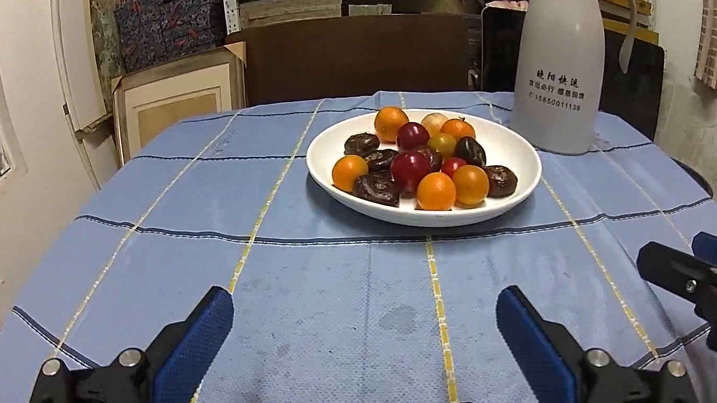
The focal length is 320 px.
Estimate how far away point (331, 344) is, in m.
0.194
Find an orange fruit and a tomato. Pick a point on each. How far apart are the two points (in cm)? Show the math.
Orange fruit: at (437, 192), depth ≈ 27.6 cm
Tomato: at (469, 180), depth ≈ 28.4 cm
Gap across the image ≈ 3.4 cm
Depth gap = 28.4 - 27.6 = 0.8 cm
Total distance = sqrt(gap across the image^2 + depth gap^2) = sqrt(3.4^2 + 0.8^2) = 3.5 cm
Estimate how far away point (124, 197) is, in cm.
35.3
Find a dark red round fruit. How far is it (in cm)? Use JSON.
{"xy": [414, 134], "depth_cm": 36.8}
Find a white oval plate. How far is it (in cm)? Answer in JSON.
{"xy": [504, 147], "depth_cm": 37.5}
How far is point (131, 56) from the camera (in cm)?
108.5
